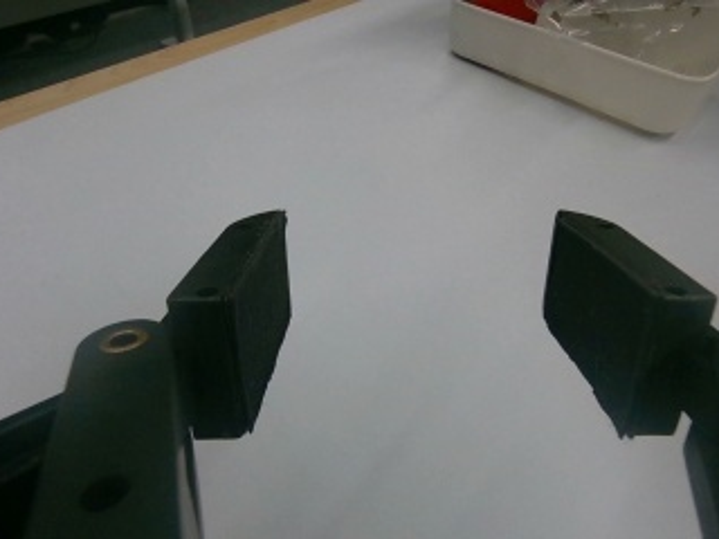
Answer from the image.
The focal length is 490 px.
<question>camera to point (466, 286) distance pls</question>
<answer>10.1 inches</answer>
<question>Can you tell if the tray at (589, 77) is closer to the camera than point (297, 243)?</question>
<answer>No</answer>
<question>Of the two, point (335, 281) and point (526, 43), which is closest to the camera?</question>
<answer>Point (335, 281)</answer>
